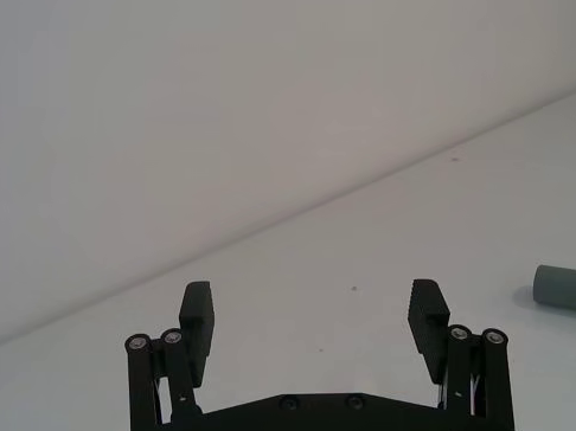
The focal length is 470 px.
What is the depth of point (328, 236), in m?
0.53
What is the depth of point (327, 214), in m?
0.57
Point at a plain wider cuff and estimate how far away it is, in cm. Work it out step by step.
Location: (568, 285)
Edges: (562, 307), (568, 269)
Span in the image = √((568 - 562)² + (307 - 269)²) = 38 px
Physical span ≈ 3.0 cm
Distance = focal length · physical span / span in the image = 470 · 3.0 / 38 = 37.1 cm
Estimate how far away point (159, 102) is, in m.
0.42
